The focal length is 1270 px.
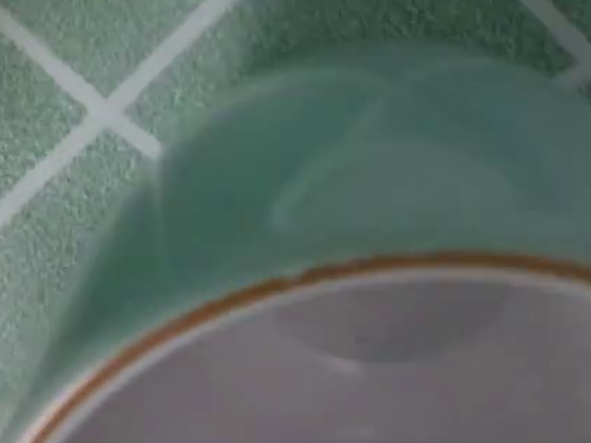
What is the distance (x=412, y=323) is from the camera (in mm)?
163

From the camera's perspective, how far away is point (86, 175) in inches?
6.39

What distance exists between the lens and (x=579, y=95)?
15.7 cm

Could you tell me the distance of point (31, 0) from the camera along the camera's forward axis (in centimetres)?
15.1

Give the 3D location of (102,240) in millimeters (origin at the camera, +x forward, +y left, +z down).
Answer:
(161, 24, 2)

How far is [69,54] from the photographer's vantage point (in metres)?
0.154

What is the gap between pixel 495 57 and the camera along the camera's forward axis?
155 mm

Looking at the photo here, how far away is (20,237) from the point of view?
16.6 cm

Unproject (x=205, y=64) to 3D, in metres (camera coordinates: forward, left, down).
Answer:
(0.157, 0.011, -0.020)

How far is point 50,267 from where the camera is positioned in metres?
0.168

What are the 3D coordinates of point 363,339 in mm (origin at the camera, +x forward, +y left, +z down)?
(164, -9, 15)

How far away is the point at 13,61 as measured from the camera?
0.507 ft
